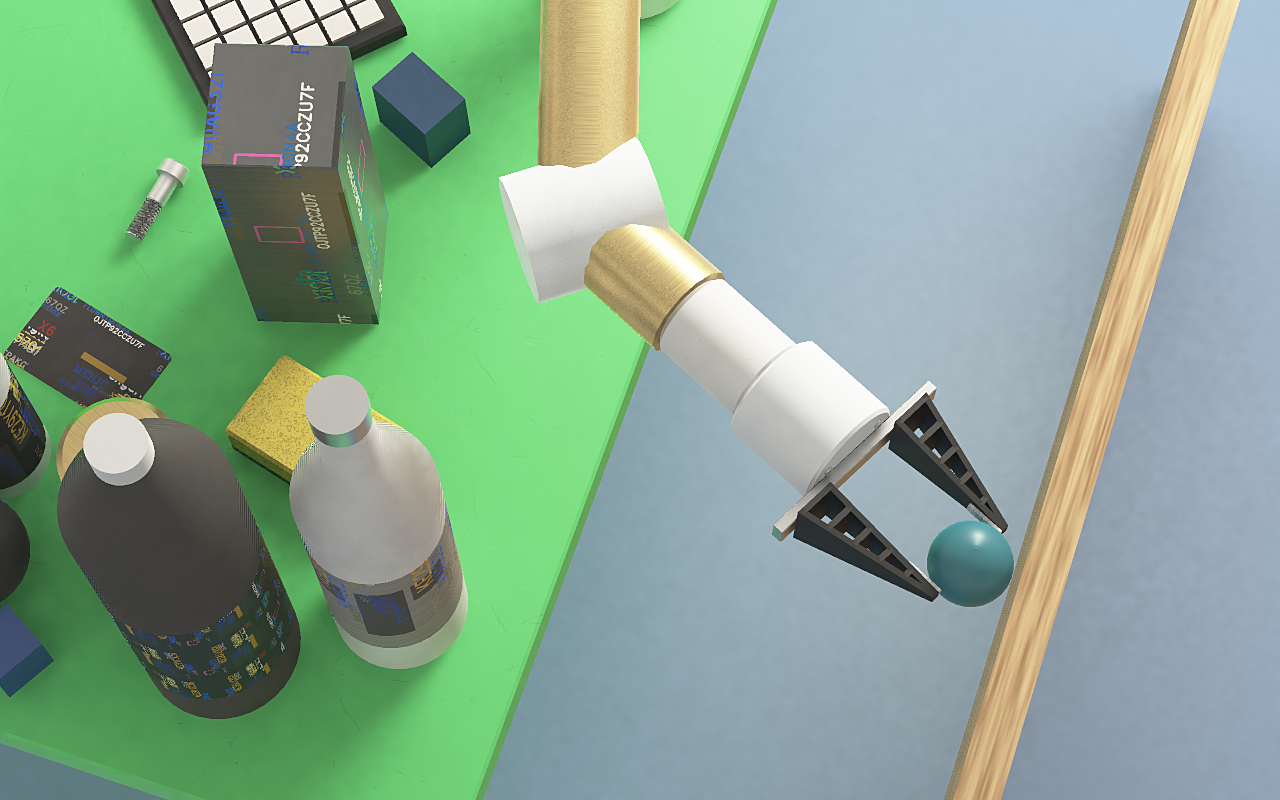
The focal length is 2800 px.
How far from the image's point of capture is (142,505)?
4.312ft

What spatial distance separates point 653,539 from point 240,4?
2.310 feet

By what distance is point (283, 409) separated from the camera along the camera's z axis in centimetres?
160.1

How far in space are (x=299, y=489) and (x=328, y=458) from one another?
0.216 feet

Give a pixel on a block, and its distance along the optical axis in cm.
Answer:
(421, 109), 165.4 cm

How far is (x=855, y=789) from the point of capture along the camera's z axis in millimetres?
2188

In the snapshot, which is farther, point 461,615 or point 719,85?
point 719,85

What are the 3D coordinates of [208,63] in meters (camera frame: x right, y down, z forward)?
(-0.262, -0.204, 1.700)

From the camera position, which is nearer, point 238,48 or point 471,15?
point 238,48

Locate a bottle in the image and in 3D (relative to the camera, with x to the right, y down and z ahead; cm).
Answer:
(377, 531), at (-13.0, 6.5, 138.5)

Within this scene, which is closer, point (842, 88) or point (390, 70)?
point (390, 70)

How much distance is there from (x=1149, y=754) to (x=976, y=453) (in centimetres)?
28.2

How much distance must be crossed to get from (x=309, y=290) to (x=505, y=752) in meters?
0.692

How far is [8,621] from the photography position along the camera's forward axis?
1.553 meters

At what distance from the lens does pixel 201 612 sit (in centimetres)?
139.8

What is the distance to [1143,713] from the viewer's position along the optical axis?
2206mm

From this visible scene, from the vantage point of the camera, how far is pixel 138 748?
1.557 metres

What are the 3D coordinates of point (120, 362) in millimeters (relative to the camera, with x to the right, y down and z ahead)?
(-305, -22, 1644)

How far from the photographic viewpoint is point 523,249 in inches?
52.96
